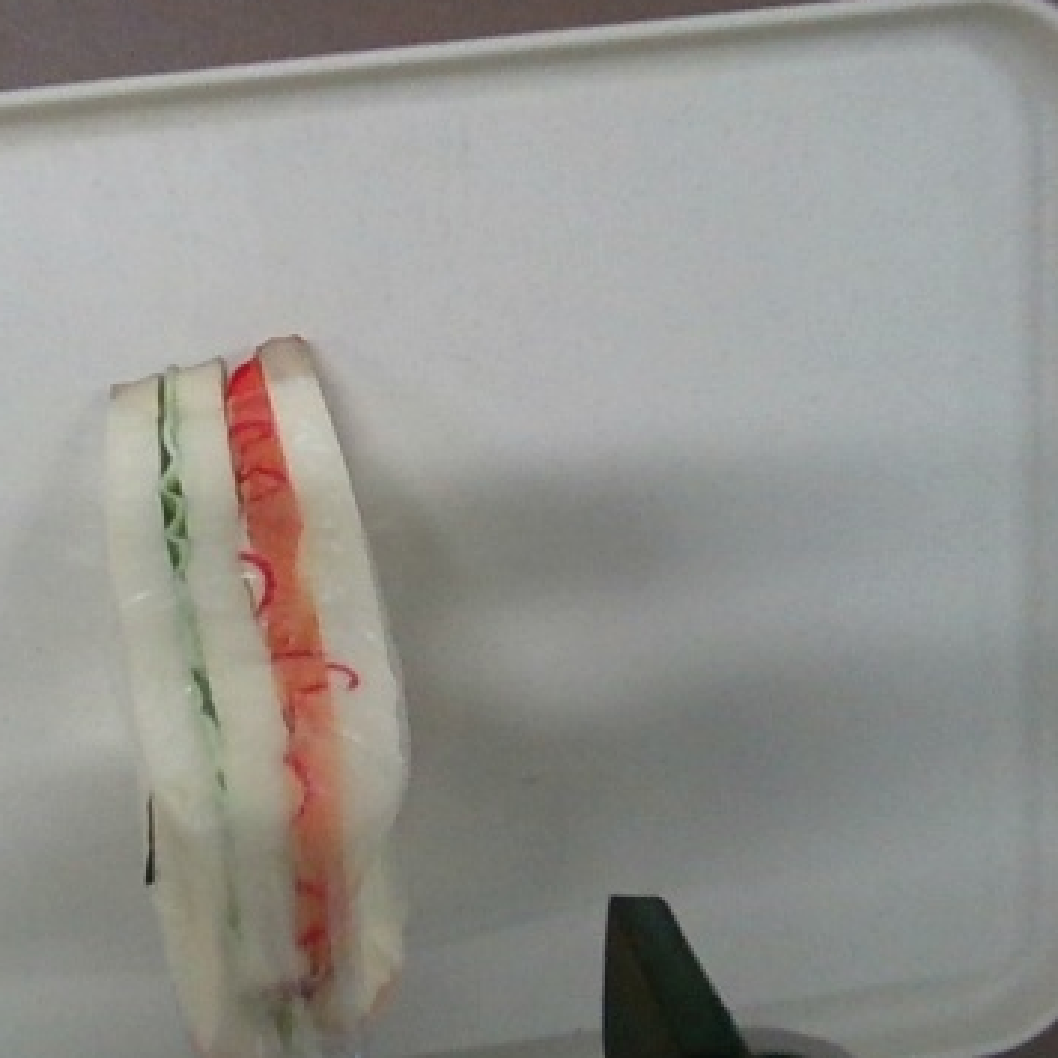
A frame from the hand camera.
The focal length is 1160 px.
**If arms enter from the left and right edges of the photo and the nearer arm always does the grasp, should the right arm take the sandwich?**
no

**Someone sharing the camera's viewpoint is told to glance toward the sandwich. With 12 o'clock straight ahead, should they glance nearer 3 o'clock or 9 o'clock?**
9 o'clock

